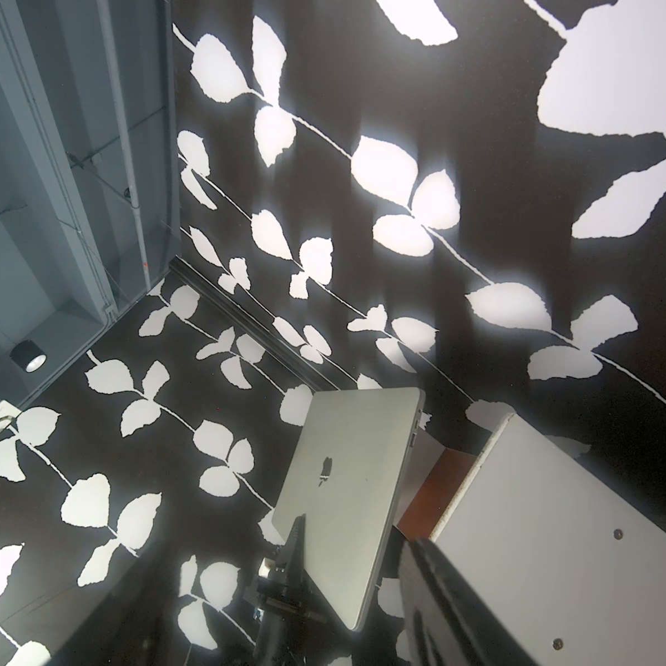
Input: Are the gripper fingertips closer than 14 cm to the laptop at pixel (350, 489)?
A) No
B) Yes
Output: A
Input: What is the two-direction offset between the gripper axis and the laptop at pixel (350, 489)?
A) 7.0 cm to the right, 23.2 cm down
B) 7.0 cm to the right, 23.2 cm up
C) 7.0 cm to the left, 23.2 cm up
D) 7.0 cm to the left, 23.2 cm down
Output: A
